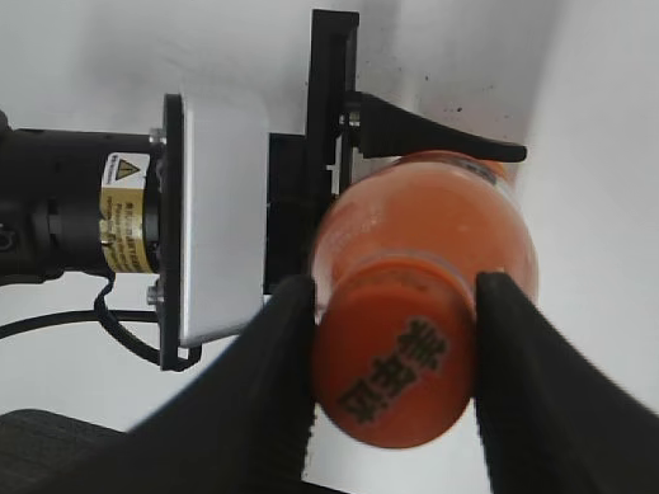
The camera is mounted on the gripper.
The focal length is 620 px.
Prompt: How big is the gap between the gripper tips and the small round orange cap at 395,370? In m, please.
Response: 0.018m

